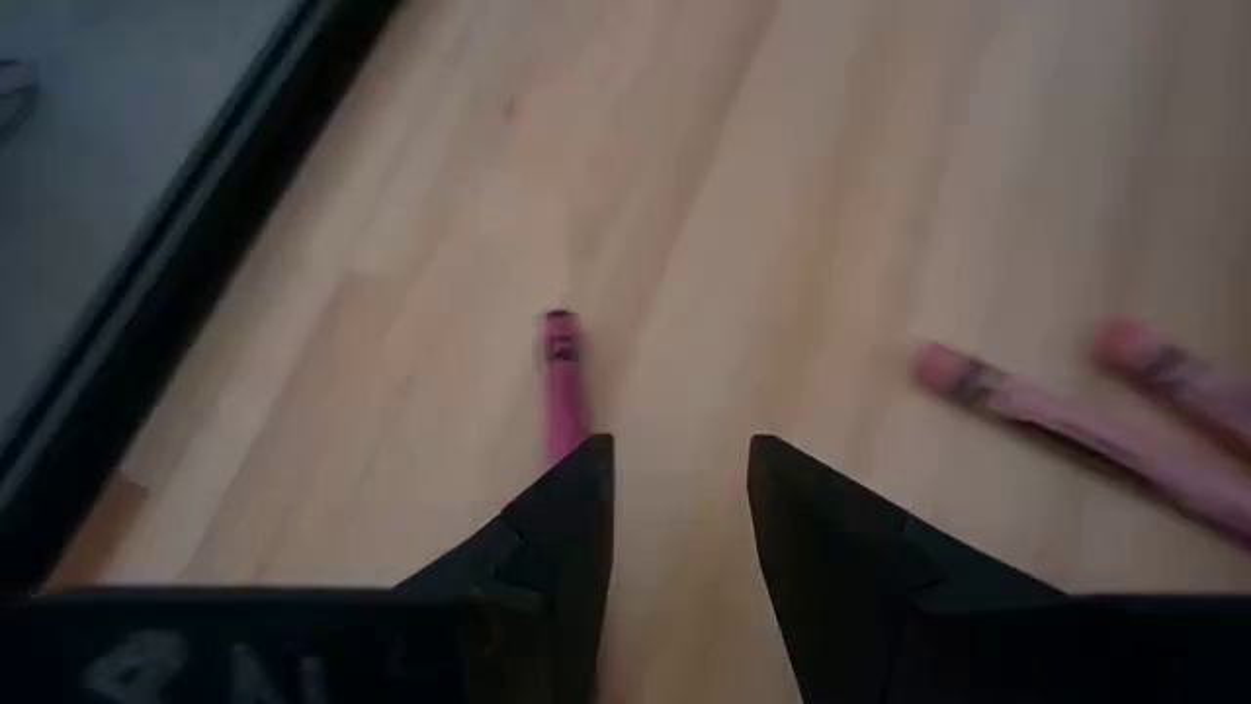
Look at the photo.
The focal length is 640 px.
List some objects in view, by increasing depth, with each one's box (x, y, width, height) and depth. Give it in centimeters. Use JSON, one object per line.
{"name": "pink crayon", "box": [913, 342, 338, 202], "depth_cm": 11.0}
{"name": "pink crayon", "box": [1097, 321, 154, 137], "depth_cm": 11.4}
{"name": "pink crayon", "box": [541, 309, 49, 156], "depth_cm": 14.1}
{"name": "black-edged tray", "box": [0, 0, 399, 593], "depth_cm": 16.5}

